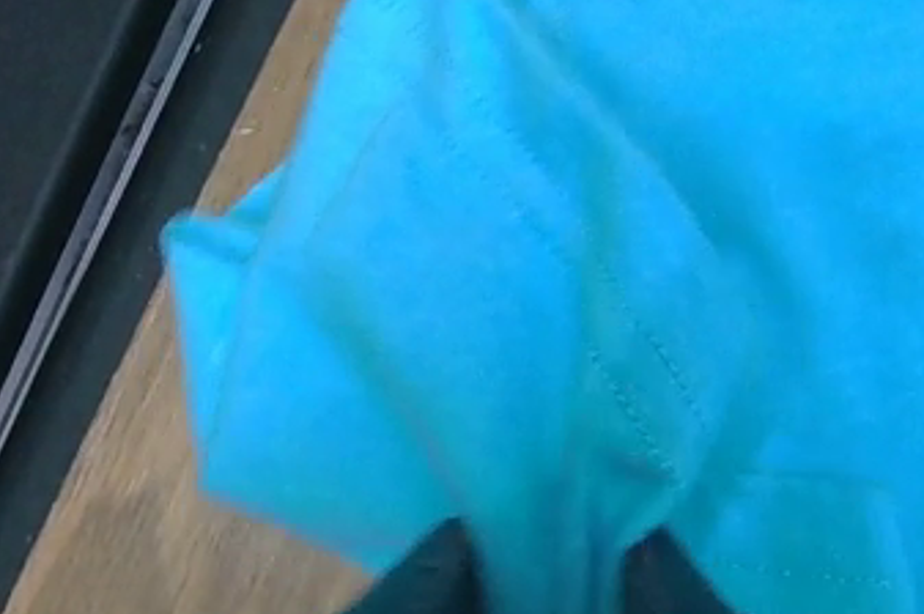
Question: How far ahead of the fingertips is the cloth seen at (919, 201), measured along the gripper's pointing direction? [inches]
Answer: Approx. 1.3 inches.

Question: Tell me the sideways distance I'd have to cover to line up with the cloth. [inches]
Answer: Right 2.0 inches.

